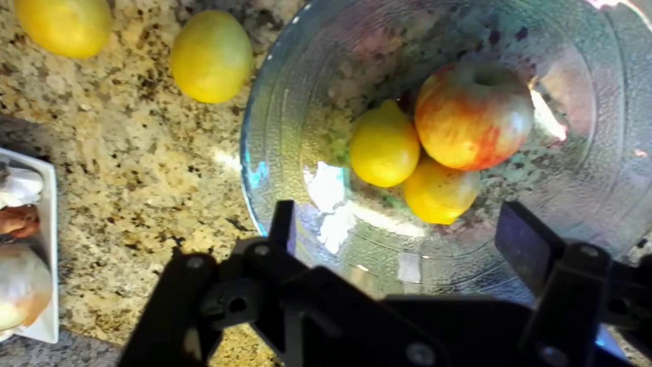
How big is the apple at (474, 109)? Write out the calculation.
True size: about 7.8 cm
Edge pixels: (474, 62), (474, 169)
Size in the image = 169 - 62 = 107 px
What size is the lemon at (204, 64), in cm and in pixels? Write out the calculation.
True size: about 6.6 cm
Edge pixels: (182, 91), (240, 25)
Size in the image = sqrt((240 - 182)^2 + (91 - 25)^2) = 88 px
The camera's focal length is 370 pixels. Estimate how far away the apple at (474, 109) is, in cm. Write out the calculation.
Depth = focal length * true size / size in the image = 370 * 7.8 / 107 = 27.0 cm
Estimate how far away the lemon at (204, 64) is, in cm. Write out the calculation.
Depth = focal length * true size / size in the image = 370 * 6.6 / 88 = 27.8 cm
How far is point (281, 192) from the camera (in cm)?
30.0
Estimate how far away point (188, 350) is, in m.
0.08
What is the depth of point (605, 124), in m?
0.28
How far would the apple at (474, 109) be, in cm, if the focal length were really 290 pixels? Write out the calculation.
Depth = focal length * true size / size in the image = 290 * 7.8 / 107 = 21.1 cm
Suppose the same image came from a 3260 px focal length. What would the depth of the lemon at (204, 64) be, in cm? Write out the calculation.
Depth = focal length * true size / size in the image = 3260 * 6.6 / 88 = 244.5 cm
